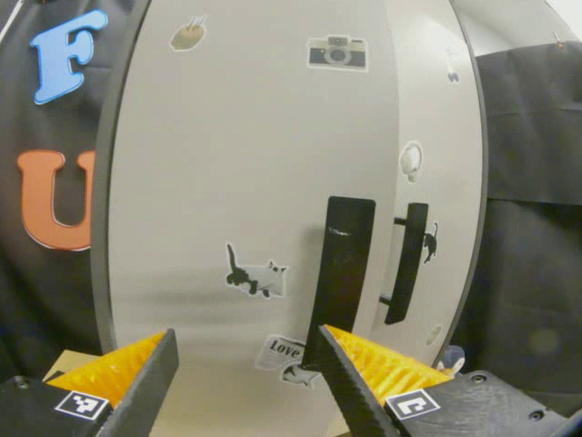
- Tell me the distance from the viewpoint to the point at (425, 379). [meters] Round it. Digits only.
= 0.09
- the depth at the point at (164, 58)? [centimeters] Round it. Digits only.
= 22
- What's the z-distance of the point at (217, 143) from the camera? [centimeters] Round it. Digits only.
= 22
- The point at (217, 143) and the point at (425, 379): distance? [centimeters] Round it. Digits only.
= 22
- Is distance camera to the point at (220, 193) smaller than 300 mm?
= yes
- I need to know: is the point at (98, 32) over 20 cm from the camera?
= yes
